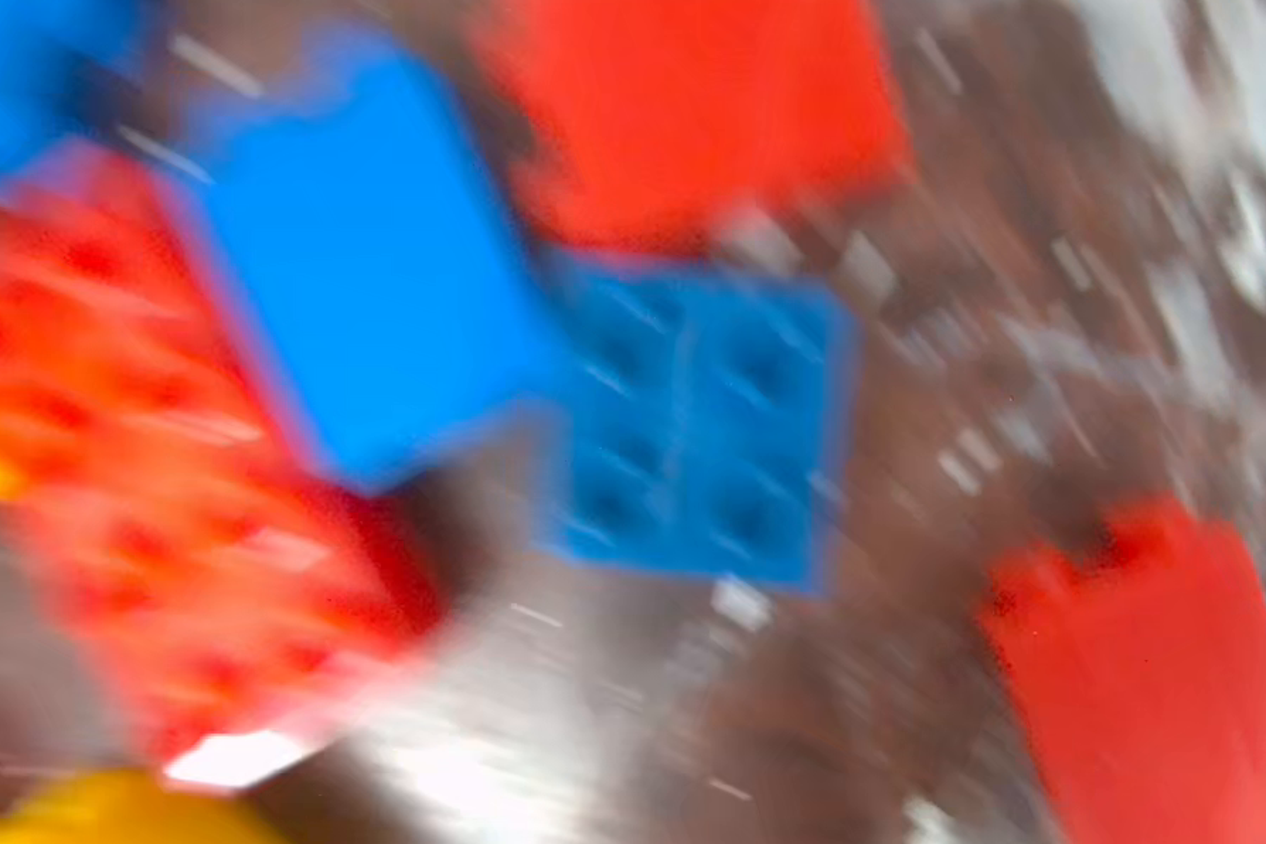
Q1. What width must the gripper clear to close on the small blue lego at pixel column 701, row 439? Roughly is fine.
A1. 3 centimetres.

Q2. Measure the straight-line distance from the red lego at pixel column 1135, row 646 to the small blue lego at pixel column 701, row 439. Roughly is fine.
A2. 6 centimetres.

